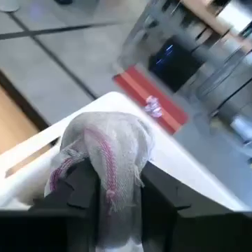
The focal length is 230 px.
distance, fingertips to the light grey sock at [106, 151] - 2.9 cm
